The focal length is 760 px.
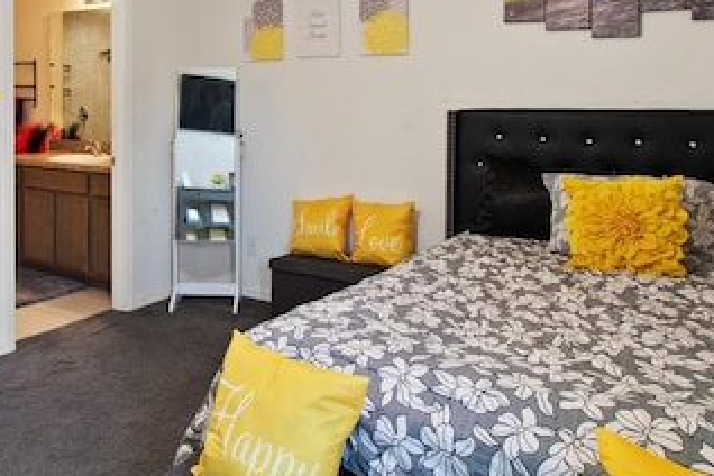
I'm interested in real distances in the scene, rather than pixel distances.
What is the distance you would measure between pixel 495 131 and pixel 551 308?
1.74 meters

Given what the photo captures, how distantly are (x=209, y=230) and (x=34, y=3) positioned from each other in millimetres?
2820

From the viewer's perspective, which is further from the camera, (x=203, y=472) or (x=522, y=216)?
(x=522, y=216)

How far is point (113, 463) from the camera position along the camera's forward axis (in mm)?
2722

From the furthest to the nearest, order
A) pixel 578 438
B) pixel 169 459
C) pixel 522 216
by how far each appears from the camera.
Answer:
pixel 522 216, pixel 169 459, pixel 578 438

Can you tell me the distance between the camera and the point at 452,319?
89.3 inches

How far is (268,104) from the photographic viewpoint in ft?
15.8

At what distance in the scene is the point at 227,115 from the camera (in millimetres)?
4791

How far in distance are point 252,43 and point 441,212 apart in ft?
5.48

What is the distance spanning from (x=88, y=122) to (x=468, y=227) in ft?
11.0

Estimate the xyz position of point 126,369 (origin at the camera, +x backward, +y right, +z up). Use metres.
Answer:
(-3.68, -1.15, -0.66)

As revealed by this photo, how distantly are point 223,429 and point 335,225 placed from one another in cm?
277

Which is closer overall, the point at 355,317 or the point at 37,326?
the point at 355,317

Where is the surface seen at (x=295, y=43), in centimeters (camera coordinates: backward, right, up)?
(-467, -39, 122)

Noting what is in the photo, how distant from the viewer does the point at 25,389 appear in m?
3.37

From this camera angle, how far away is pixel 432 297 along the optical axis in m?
2.52

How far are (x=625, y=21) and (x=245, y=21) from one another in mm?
2308

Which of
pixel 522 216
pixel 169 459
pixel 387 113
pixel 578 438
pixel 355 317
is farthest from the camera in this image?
pixel 387 113

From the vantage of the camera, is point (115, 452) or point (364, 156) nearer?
point (115, 452)

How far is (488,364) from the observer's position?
186 cm

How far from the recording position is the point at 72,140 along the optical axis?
5.89 meters

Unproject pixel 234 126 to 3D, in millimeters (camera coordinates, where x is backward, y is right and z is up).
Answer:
(-4823, -802, 724)

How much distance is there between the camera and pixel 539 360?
192 centimetres
